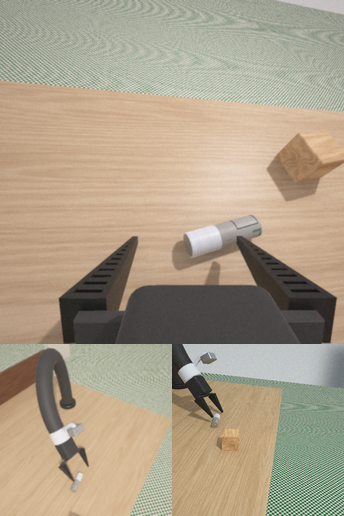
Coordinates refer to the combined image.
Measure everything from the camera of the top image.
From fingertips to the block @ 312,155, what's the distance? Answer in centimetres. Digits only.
16.4
